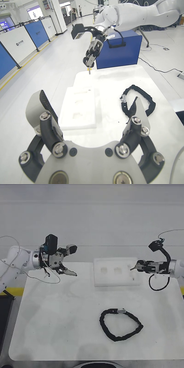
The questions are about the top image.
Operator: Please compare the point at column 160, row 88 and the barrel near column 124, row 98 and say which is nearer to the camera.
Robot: the barrel near column 124, row 98
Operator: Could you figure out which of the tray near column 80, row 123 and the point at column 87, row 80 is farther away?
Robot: the point at column 87, row 80
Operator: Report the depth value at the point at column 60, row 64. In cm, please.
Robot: 240.6 cm
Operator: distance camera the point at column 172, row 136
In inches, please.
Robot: 12.9 in
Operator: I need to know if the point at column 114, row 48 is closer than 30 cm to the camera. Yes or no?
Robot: no
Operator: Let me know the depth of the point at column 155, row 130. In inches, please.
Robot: 14.1 in
